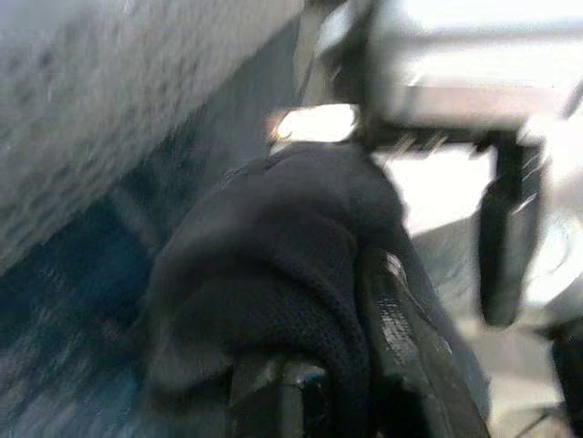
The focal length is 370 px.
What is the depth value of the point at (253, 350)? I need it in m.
0.060
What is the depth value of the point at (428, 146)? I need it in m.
0.111
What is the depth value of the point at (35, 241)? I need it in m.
0.127
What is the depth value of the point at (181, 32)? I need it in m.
0.135
